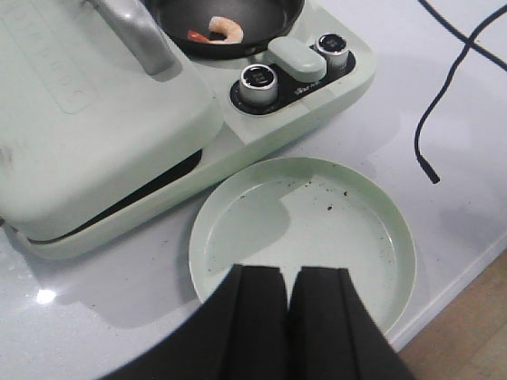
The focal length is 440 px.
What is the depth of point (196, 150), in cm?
33.1
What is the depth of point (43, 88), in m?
0.322
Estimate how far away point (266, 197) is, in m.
0.407
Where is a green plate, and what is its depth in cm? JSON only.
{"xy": [288, 213], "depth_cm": 40.0}
